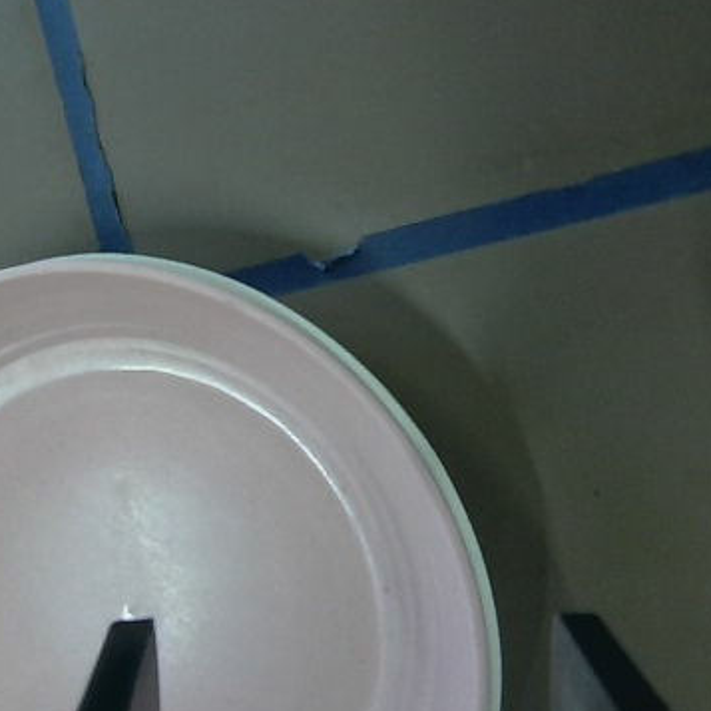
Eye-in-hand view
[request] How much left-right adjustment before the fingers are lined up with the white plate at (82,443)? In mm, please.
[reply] 71 millimetres left to line up with the white plate.
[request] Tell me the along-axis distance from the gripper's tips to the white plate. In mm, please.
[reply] Close to 112 millimetres.
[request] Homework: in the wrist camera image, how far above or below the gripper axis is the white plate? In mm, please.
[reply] Go 11 millimetres up.
